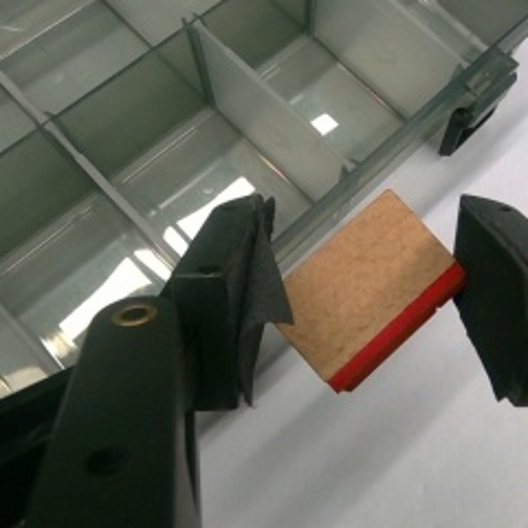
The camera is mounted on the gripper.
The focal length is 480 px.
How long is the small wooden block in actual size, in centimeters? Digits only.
3.2

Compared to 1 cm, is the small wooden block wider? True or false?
True.

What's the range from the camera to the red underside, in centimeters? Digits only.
8.8

